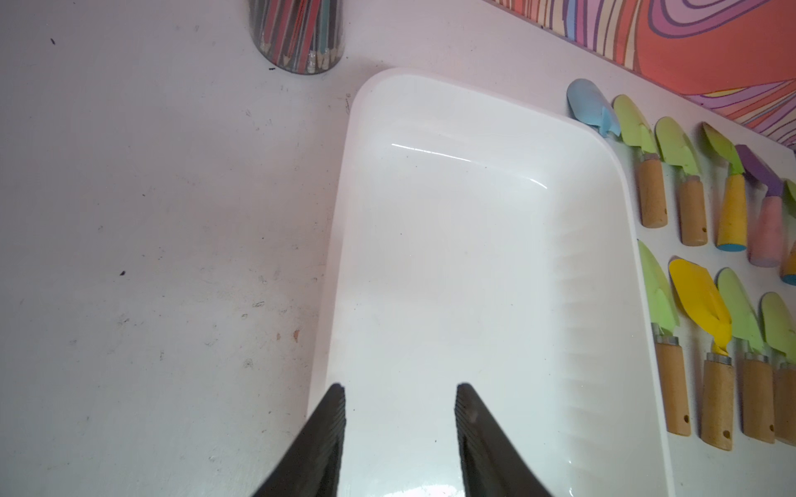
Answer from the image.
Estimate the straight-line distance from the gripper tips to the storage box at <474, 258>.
17.9 centimeters

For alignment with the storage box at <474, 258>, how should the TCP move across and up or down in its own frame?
right: 6.9 centimeters, down: 3.8 centimeters

